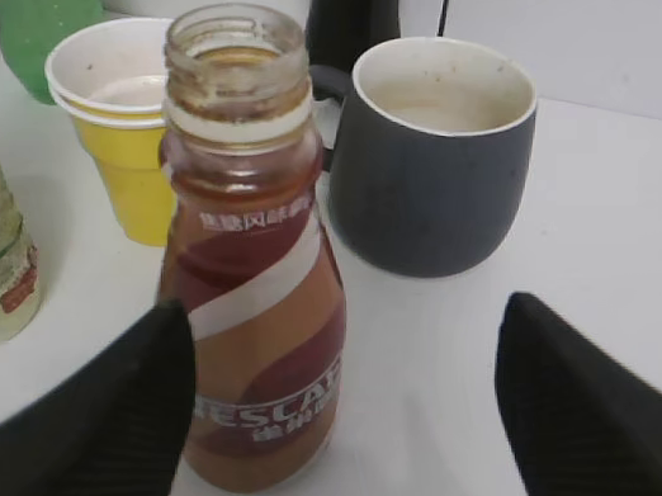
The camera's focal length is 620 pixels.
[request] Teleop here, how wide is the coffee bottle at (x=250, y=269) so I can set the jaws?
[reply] 0.040 metres
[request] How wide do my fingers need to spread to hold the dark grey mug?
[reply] 0.087 metres
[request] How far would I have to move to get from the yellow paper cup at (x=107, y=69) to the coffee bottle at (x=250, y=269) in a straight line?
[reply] 0.173 metres
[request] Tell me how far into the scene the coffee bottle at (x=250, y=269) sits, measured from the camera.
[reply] 0.145 metres
